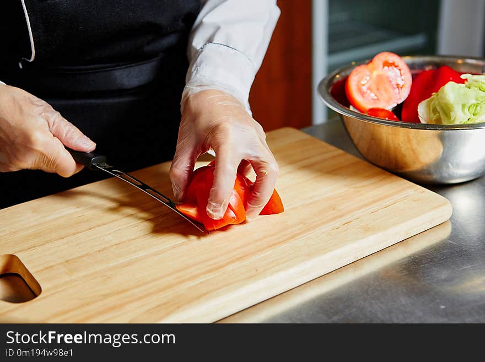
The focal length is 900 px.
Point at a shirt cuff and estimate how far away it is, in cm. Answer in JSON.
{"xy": [220, 72], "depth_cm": 92.3}
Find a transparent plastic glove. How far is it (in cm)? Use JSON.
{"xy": [228, 147], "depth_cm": 83.1}
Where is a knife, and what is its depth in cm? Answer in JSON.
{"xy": [128, 178], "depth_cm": 93.0}
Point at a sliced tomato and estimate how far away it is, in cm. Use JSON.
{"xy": [235, 201], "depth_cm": 83.6}
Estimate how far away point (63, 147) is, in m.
0.877
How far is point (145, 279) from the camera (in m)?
0.778
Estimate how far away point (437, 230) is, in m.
0.854
